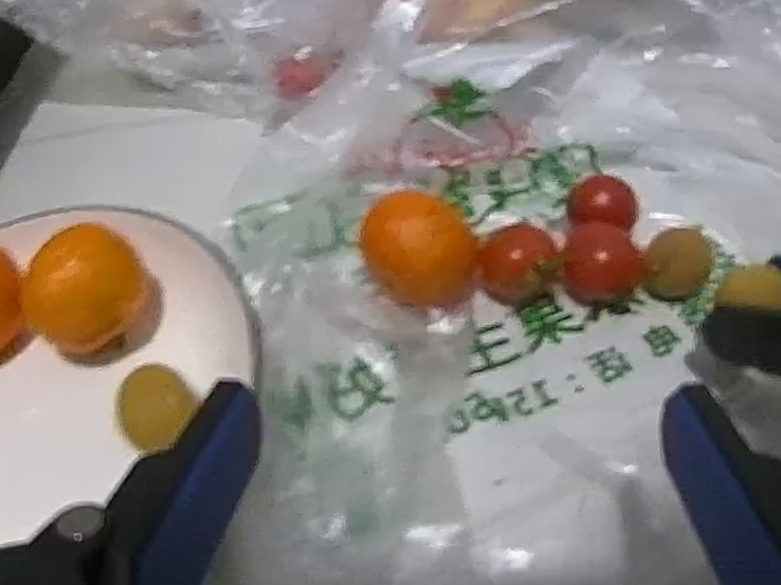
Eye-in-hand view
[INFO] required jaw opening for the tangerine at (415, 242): 4.3cm.
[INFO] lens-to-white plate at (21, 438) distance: 16.9cm.
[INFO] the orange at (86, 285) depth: 17.6cm.
